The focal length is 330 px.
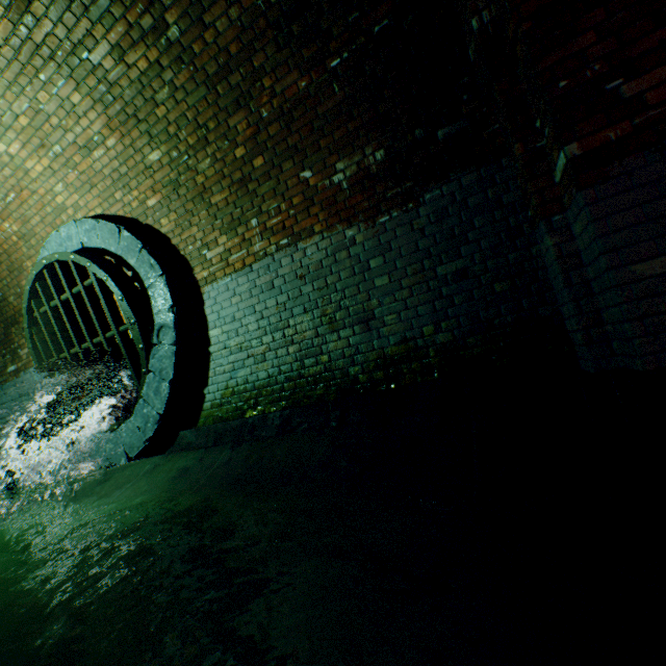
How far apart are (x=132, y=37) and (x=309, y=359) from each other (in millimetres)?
3542

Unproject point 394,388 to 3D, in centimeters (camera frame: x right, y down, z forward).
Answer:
(54, 48, 289)

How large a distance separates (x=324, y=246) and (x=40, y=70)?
11.4 feet

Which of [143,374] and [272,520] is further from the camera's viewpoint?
[143,374]

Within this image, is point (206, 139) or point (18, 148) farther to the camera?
point (18, 148)

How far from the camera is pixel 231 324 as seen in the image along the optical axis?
3.90m

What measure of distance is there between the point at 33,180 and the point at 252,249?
335cm

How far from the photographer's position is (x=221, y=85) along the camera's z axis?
11.0 ft

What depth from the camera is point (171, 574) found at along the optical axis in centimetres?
197

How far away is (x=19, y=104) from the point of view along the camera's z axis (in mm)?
3717

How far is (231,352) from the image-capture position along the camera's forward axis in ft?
12.8

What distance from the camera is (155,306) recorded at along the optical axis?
4082 mm

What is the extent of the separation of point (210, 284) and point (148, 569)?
2.86m

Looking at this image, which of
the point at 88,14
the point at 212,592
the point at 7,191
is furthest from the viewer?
the point at 7,191

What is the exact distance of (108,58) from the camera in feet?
11.0

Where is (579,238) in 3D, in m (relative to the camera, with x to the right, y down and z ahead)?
(1.52, -0.58, 2.05)

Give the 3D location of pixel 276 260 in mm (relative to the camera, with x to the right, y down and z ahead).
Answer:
(-614, -783, 3605)

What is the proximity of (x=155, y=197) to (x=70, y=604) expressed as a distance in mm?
4033

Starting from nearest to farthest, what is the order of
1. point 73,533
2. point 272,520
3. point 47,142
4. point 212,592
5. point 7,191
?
point 212,592
point 272,520
point 73,533
point 47,142
point 7,191

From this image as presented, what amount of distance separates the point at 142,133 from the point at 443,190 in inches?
136

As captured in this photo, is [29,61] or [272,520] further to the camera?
[29,61]

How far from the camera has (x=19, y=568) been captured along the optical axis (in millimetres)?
2688

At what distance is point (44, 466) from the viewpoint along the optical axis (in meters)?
5.63
